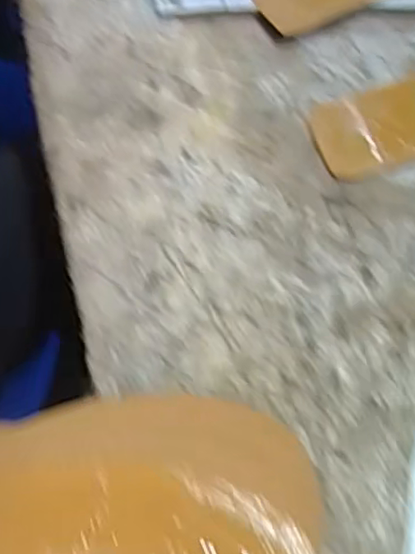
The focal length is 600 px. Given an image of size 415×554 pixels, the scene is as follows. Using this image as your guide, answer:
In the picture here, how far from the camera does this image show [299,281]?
0.931ft

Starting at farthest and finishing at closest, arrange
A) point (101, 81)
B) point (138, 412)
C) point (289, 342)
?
1. point (101, 81)
2. point (289, 342)
3. point (138, 412)

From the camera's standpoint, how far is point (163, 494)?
238mm

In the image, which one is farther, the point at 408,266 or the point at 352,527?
the point at 408,266

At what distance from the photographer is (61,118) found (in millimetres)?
306

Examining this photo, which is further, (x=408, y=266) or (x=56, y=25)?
(x=56, y=25)

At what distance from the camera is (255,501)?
9.35 inches

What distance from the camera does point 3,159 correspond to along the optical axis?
408 mm

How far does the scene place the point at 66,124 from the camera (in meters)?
0.306

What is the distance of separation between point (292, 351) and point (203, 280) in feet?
0.170

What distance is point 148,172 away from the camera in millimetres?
298

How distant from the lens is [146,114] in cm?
30.7

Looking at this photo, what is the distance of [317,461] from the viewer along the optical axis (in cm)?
26.0

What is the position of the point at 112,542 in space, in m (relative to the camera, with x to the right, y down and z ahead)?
(-0.033, 0.092, 0.232)

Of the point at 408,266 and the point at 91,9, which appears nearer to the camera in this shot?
the point at 408,266

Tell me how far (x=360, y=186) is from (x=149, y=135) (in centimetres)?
11.1

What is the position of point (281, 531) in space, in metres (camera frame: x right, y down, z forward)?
(0.028, 0.091, 0.235)

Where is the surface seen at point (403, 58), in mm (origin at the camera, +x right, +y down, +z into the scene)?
(113, -125, 327)

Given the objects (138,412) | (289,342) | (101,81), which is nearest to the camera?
(138,412)

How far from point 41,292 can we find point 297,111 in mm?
209

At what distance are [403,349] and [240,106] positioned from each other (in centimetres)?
14.7

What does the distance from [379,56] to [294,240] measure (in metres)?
0.126

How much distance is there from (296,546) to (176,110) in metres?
0.206
